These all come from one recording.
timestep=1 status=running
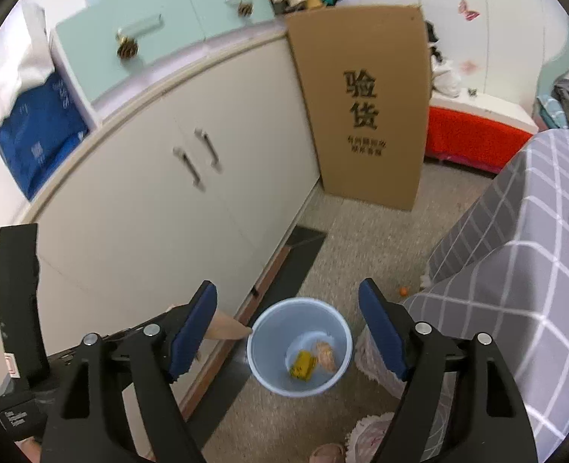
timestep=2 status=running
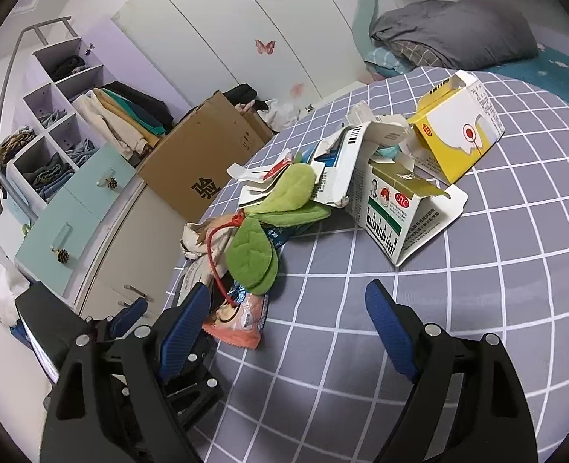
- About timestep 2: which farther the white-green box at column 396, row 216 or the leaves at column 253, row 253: The leaves
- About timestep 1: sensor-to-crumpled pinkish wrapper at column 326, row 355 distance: 65cm
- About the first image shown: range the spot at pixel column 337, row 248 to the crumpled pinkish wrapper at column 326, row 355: 43cm
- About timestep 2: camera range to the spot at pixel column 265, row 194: 21cm
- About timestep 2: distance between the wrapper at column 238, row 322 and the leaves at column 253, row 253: 5cm
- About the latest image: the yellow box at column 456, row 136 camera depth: 12cm
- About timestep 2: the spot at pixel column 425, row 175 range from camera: 16cm
